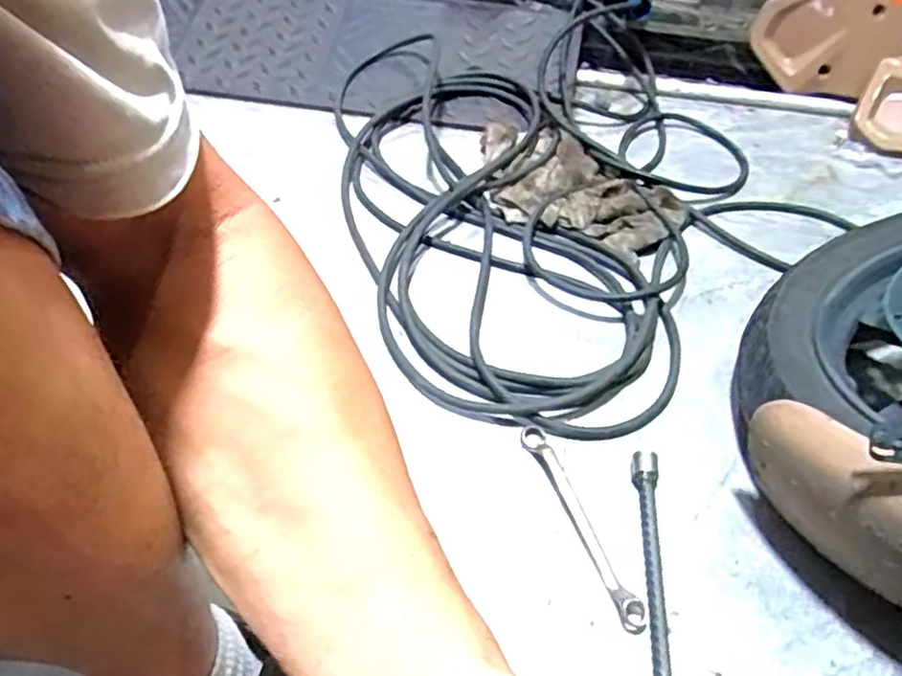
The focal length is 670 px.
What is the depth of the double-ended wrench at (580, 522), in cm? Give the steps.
Edges: (527, 426), (642, 632)
Actual size across the line of sight: about 19.1 cm
Size in the image = sqrt((642 - 527)^2 + (632 - 426)^2) = 236 px
Depth = focal length * actual size / size in the image = 670 * 19.1 / 236 = 54.2 cm
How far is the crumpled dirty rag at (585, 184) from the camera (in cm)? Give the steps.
Edges: (479, 149), (687, 214)
Actual size across the line of sight: about 27.4 cm
Size in the image = sqrt((687 - 479)^2 + (214 - 149)^2) = 218 px
Depth = focal length * actual size / size in the image = 670 * 27.4 / 218 = 84.2 cm
